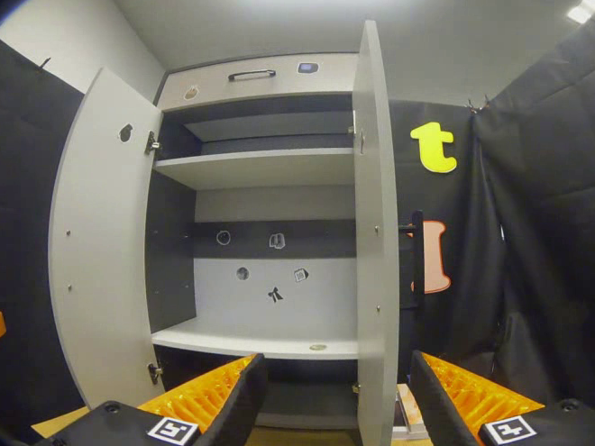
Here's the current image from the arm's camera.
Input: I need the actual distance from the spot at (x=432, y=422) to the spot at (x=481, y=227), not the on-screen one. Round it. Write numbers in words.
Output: One hundred twenty-three centimetres
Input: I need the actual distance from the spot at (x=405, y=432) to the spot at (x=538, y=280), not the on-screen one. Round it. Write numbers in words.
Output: Seventy-seven centimetres
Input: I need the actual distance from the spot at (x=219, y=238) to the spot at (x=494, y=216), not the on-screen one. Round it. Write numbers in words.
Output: One hundred ten centimetres
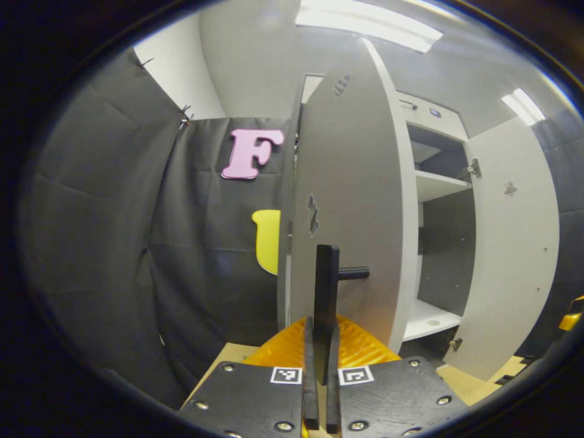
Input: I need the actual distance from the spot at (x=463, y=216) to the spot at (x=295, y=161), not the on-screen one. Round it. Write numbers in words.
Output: Fifty-two centimetres
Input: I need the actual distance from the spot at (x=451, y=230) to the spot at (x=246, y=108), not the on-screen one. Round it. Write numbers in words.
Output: Two hundred seventy-three centimetres
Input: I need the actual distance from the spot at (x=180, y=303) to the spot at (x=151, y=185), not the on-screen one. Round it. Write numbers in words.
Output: Sixty-six centimetres
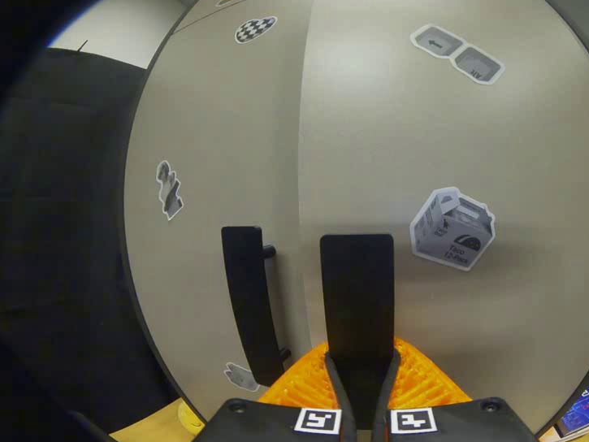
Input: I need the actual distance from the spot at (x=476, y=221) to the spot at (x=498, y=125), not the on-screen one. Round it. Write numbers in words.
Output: Seven centimetres
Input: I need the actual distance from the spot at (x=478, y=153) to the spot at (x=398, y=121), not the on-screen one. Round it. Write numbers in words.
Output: Five centimetres
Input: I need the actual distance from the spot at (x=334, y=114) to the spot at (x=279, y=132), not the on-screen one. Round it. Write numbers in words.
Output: Six centimetres
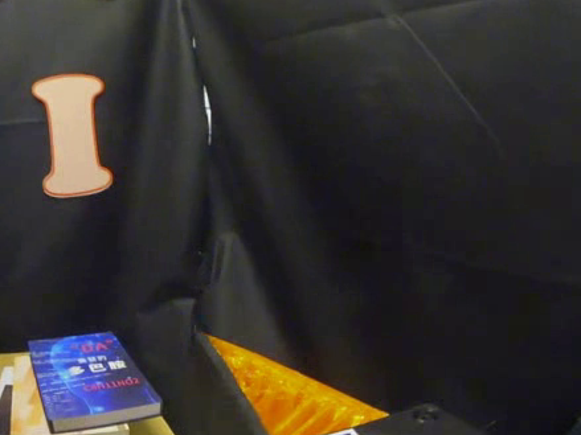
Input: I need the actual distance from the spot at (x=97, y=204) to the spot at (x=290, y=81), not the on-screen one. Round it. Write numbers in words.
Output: Fifty-seven centimetres
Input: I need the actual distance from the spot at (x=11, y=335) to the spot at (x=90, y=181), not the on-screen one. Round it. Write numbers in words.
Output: Forty-nine centimetres
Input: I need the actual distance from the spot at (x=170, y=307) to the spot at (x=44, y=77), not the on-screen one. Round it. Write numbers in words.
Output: Seventy-three centimetres
